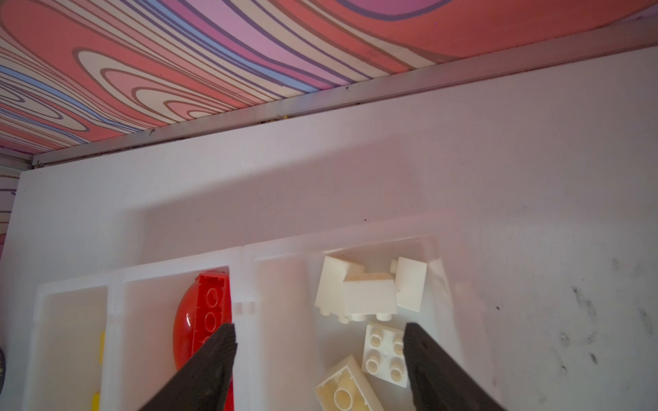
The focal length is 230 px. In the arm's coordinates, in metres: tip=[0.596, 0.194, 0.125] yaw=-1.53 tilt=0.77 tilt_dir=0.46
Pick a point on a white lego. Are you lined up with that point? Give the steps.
White lego: at (382, 364)
Where the gripper would land if lowered straight down: (349, 307)
Offset right in the picture ≈ 0.016 m
Offset up in the picture ≈ -0.041 m
Picture right, in the arm's axes = (cos(yaw), sin(yaw)) = (cos(-1.53), sin(-1.53)) = (0.041, -0.999)
Picture up, in the arm's axes = (-sin(yaw), cos(yaw)) = (0.999, 0.041)
Move = offset right × picture right + offset up × picture up = 0.016 × (0.041, -0.999) + (-0.041) × (0.999, 0.041) = (-0.040, -0.018) m
Goal = tip + move = (0.596, 0.194) + (-0.040, -0.018) = (0.556, 0.176) m
Distance to move = √((-0.040)² + (-0.018)²) = 0.044 m
Lined up (within 0.02 m)? 0.044 ≥ 0.02, so no
